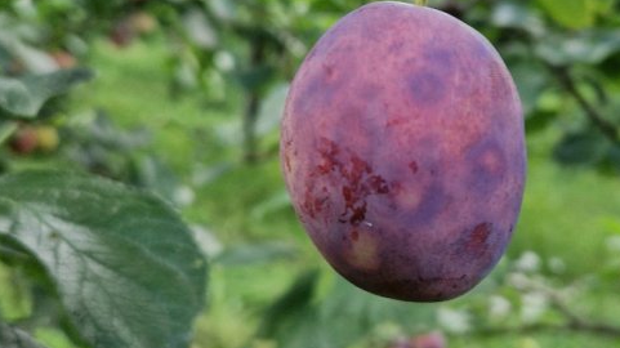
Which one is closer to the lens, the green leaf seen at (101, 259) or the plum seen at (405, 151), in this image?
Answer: plum
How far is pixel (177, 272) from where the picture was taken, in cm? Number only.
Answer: 28.5
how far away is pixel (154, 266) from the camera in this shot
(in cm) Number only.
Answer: 28.5
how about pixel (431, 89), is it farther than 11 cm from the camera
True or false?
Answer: true
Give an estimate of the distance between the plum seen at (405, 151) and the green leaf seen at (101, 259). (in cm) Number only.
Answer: 8.7
